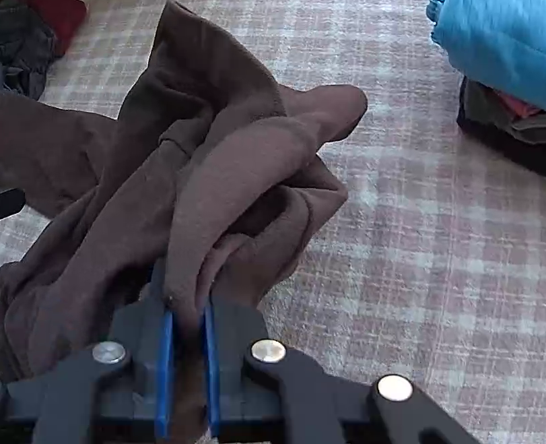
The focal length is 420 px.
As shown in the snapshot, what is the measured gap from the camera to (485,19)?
20.4 cm

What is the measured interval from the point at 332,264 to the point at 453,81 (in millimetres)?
180

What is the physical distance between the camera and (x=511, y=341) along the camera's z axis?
238 millimetres

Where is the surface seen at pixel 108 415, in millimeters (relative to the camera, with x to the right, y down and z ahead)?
(-27, 36, 64)

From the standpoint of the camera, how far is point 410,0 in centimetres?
34.3

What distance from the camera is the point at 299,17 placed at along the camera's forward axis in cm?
36.3

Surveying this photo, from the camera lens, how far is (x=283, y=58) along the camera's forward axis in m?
0.350

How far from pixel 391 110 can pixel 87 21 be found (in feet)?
1.264

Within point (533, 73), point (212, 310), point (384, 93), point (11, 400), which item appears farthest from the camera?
point (384, 93)

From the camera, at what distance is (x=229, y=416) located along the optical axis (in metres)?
0.068

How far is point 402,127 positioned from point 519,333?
17.7cm

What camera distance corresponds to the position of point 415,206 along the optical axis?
0.932ft

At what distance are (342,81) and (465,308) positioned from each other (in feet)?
0.667

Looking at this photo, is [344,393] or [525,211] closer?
[344,393]

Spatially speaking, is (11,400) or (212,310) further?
(212,310)

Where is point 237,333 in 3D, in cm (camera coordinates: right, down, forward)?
(-0.7, 2.4, 8.8)

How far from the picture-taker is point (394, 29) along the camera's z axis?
1.102ft

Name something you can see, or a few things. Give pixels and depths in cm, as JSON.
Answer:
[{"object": "bed", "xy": [423, 240], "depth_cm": 27.6}]
